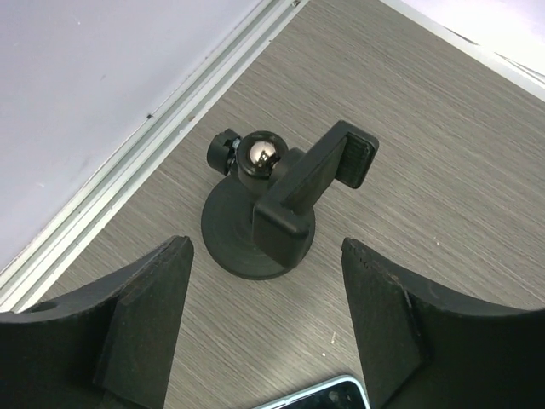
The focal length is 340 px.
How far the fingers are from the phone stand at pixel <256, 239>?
The phone stand at pixel <256, 239> is 0.6 centimeters away.
